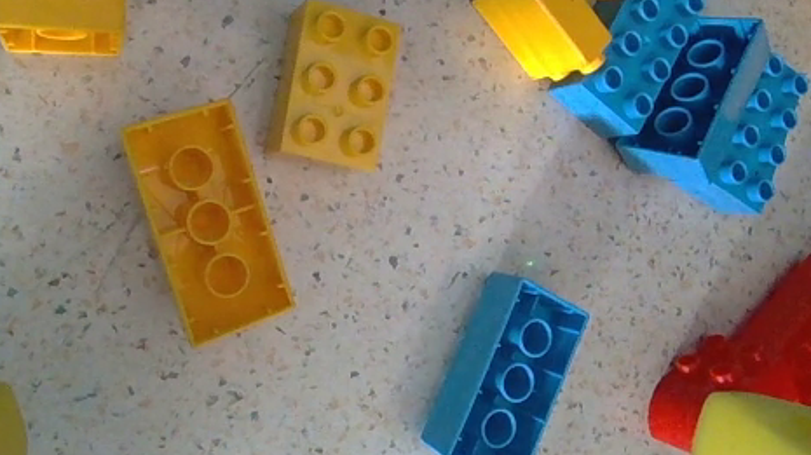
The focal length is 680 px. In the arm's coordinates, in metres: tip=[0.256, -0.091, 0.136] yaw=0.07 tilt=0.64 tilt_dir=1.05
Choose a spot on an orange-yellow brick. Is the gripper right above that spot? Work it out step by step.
Orange-yellow brick: pixel (208, 220)
Spot straight below the gripper: (212, 313)
Offset right in the image ≈ -0.001 m
Offset up in the image ≈ 0.026 m
Image right, in the arm's axes = (cos(yaw), sin(yaw)) = (cos(0.07), sin(0.07)) = (0.998, 0.070)
Image up, in the arm's axes = (-sin(yaw), cos(yaw)) = (-0.070, 0.998)
Move = offset right · image right + offset up · image up = -0.001 · (0.998, 0.070) + 0.026 · (-0.070, 0.998) = (-0.003, 0.026) m
New position = tip + move = (0.256, -0.091) + (-0.003, 0.026) = (0.253, -0.065) m
Length of the move = √((-0.003)² + 0.026²) = 0.026 m
Lined up (within 0.02 m)? 0.026 ≥ 0.02, so no
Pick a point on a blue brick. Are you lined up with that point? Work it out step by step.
Blue brick: pixel (506, 377)
Spot straight below the gripper: (212, 313)
Offset right in the image ≈ 0.101 m
Offset up in the image ≈ -0.028 m
Image right, in the arm's axes = (cos(yaw), sin(yaw)) = (cos(0.07), sin(0.07)) = (0.998, 0.070)
Image up, in the arm's axes = (-sin(yaw), cos(yaw)) = (-0.070, 0.998)
Move = offset right · image right + offset up · image up = 0.101 · (0.998, 0.070) + (-0.028) · (-0.070, 0.998) = (0.103, -0.021) m
New position = tip + move = (0.256, -0.091) + (0.103, -0.021) = (0.359, -0.112) m
Length of the move = √(0.103² + (-0.021)²) = 0.105 m
Lined up (within 0.02 m)? 0.105 ≥ 0.02, so no
